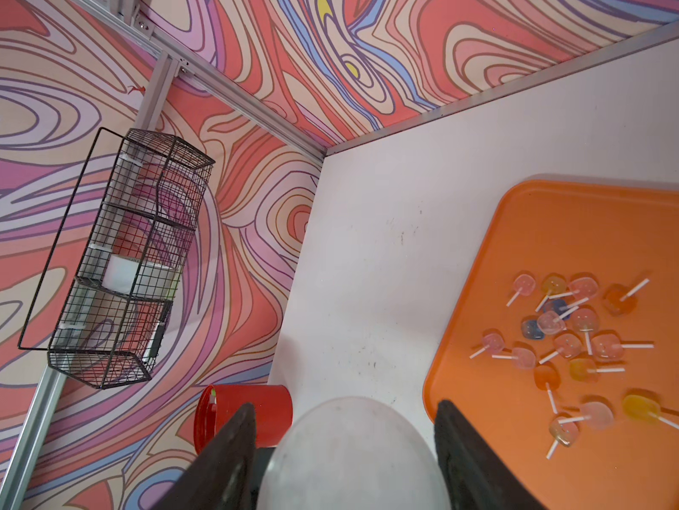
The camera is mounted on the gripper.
Let me know the depth of the orange tray near (593, 230). Answer: 298 mm
Let me know the depth of the spot at (486, 324). Answer: 354 mm
Let me know the depth of the spot at (283, 449). Answer: 84 mm
Let me know the depth of the spot at (363, 155). Answer: 651 mm
Let me know the depth of the spot at (388, 90). Answer: 540 mm
Let me know the depth of the spot at (330, 292). Answer: 605 mm
Checking: how far is the spot at (270, 142) from my camera right now? Answer: 736 mm
